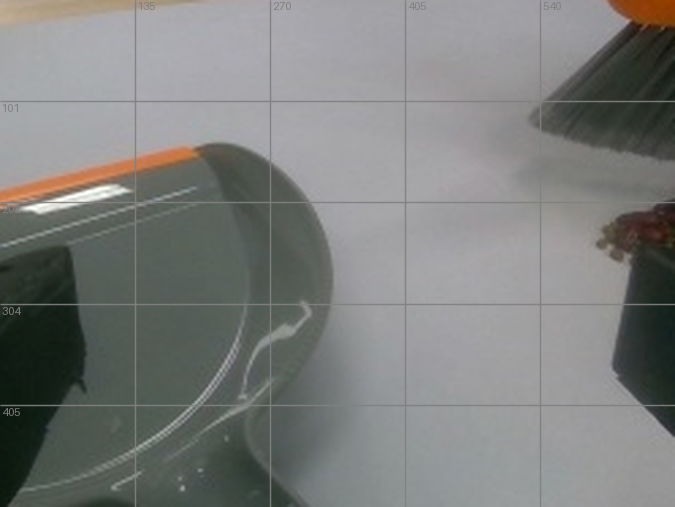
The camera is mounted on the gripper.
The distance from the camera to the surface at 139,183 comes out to 230mm.
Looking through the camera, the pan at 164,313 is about 187mm away.
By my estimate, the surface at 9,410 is 67mm from the camera.
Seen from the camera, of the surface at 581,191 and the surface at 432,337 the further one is the surface at 581,191.
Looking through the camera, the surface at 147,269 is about 199mm away.
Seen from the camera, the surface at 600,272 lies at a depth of 248mm.
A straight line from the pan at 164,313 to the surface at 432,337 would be 90mm long.
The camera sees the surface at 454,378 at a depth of 193mm.
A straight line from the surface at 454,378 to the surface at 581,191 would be 149mm long.
